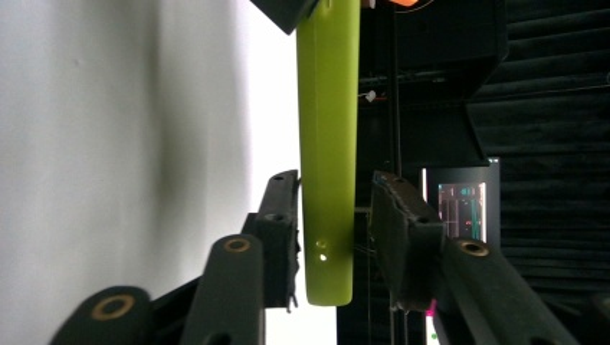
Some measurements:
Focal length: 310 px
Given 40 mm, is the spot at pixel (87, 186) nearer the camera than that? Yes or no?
No

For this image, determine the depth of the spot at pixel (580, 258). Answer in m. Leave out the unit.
2.416

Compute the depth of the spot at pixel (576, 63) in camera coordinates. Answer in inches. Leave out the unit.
91.2

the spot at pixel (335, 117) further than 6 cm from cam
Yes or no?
Yes

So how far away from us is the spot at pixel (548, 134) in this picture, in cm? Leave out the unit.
236.6

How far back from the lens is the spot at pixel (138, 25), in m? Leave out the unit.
0.125

